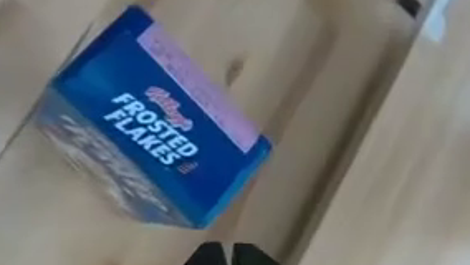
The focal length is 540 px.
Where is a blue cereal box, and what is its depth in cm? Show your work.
Pixel: (136, 116)
Edge pixels: (78, 56), (225, 204)
Apparent span = sqrt((225 - 78)^2 + (204 - 56)^2) = 209 px
Physical span ≈ 7.0 cm
Distance = focal length * physical span / apparent span = 540 * 7.0 / 209 = 18.1 cm
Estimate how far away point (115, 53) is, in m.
0.176
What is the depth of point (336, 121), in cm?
34.6
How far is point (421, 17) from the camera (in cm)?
32.5
